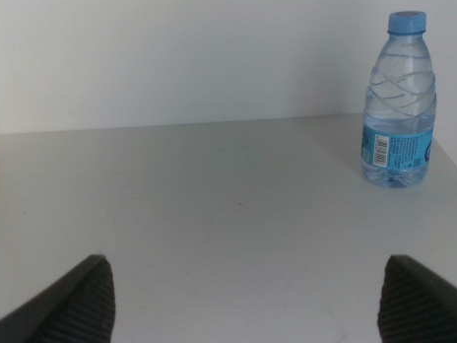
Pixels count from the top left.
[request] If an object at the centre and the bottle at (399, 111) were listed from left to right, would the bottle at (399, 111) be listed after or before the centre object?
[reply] after
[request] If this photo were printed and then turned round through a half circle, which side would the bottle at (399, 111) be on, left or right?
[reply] left
